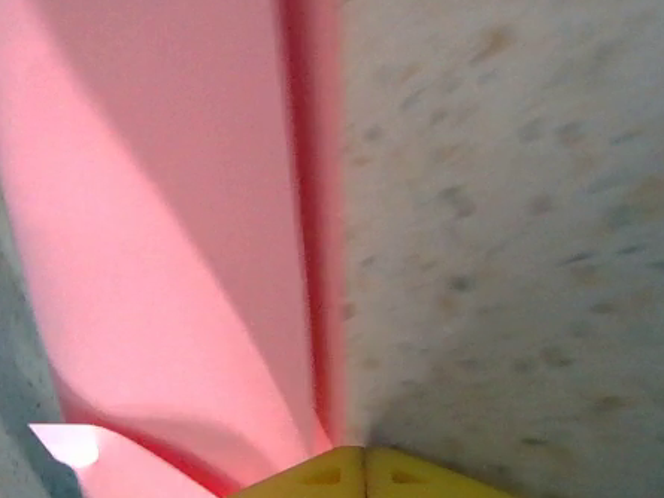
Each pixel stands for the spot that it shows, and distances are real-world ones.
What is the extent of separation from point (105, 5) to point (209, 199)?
0.04m

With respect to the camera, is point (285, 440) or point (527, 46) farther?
point (285, 440)

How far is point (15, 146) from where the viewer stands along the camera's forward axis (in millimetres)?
154

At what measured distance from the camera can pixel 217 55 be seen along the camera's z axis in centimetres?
9.3

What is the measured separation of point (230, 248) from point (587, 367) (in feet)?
0.20

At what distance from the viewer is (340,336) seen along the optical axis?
9.2cm

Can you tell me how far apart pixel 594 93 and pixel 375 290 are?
1.58 inches

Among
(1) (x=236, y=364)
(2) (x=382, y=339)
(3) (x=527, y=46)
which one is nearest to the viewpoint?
(3) (x=527, y=46)

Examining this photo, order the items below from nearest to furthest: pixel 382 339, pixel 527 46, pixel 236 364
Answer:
pixel 527 46, pixel 382 339, pixel 236 364

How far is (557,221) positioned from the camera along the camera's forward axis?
6.5cm

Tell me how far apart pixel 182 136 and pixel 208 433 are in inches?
2.33

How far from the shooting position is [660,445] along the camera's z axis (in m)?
0.06

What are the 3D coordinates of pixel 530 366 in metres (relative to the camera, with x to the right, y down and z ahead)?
(0.024, 0.014, 0.071)

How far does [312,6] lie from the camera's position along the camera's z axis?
0.08 meters

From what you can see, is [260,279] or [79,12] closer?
[260,279]

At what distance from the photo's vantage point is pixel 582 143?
61 mm

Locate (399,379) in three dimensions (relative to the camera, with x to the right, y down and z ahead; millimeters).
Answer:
(10, 19, 86)

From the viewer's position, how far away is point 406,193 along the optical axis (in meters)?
0.08

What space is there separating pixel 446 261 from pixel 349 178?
1.9 centimetres

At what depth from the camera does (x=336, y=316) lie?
92mm

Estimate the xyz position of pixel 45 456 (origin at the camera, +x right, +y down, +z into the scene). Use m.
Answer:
(-0.099, 0.072, 0.204)

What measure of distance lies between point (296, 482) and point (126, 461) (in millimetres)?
88
